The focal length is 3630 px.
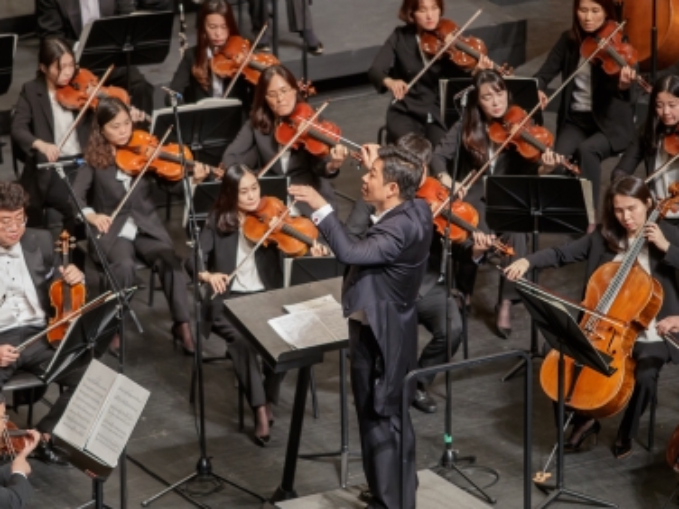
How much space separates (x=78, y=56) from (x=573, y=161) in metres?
2.65

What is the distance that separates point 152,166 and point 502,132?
5.61 ft

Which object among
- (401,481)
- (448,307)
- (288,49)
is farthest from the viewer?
(288,49)

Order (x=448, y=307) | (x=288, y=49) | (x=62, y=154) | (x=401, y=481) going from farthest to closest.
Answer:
(x=288, y=49)
(x=62, y=154)
(x=448, y=307)
(x=401, y=481)

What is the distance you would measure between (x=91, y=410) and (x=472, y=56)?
7.00 metres

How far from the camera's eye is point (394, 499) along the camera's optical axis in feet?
43.9

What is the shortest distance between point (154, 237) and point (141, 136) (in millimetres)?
495

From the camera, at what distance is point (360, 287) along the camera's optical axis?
12885mm

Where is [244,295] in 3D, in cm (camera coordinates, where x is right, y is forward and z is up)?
(-41, 1588, -18)

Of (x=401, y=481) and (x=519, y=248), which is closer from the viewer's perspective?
(x=401, y=481)

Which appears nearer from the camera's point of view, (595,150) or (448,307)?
(448,307)

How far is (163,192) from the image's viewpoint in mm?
20300

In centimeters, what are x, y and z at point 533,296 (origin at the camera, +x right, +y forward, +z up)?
(71, 1338, -16)

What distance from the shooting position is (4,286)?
51.7 ft

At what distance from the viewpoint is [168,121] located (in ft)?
57.3

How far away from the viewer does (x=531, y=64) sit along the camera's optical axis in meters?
22.8

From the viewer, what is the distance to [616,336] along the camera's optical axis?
1472 cm

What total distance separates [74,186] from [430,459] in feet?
8.91

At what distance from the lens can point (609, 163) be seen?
828 inches

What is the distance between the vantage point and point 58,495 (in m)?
15.2

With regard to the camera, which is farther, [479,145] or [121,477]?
[479,145]

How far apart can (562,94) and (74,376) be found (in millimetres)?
4288

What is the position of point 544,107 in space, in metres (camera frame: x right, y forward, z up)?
(1.12, 19.88, 0.81)
